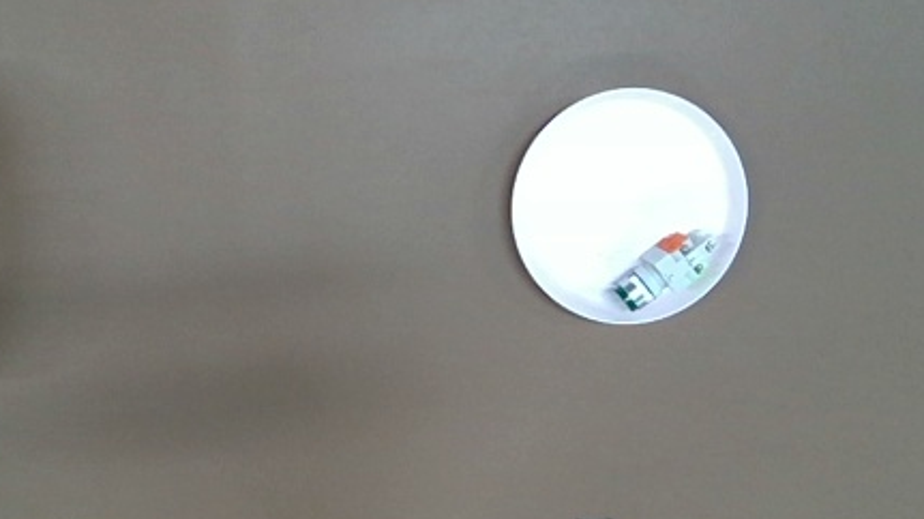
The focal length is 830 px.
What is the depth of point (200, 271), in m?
0.670
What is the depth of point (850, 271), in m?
0.671
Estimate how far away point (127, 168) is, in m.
0.660
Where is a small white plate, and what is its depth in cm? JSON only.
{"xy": [633, 168], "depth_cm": 65.3}
